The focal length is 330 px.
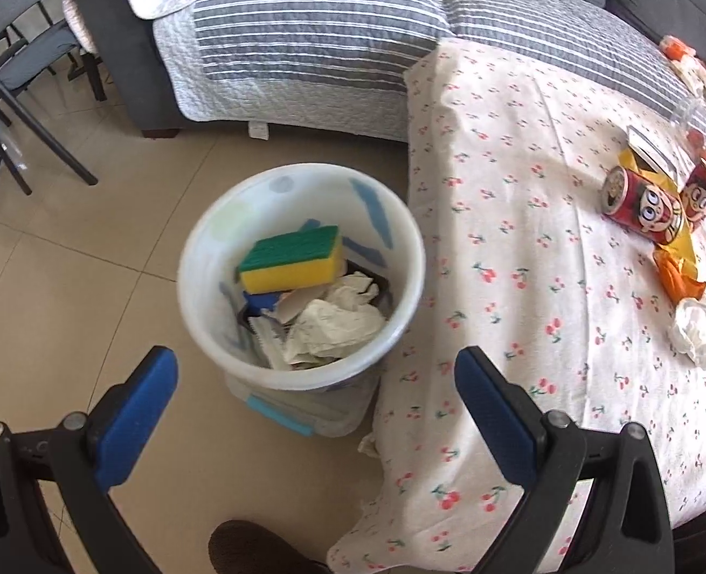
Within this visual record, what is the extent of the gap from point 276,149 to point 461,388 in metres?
0.729

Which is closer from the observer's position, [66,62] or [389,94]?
[389,94]

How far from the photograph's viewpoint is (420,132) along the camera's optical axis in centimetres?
40.7

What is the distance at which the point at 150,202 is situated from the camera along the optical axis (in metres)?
0.648

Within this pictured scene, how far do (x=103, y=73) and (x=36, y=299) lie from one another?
1.177m

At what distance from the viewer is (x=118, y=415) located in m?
0.062

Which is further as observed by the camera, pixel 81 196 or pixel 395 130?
pixel 81 196

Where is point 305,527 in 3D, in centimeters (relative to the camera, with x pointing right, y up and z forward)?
(-5.9, -37.2, 40.6)

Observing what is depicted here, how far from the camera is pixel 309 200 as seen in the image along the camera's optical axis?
30.4cm

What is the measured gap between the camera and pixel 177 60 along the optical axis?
47.2 cm

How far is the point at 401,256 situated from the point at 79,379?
0.643m

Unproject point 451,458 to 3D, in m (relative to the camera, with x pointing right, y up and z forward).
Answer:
(0.060, -0.101, 0.171)

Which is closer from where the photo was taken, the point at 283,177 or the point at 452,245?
the point at 452,245

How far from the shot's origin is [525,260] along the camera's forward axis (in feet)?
0.740

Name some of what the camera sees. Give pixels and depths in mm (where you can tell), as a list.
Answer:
- sponge [294,257]: 282 mm
- bin [405,262]

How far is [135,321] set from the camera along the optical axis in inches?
20.85

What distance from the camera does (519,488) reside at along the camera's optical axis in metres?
0.156

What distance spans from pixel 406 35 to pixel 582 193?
35.4 centimetres
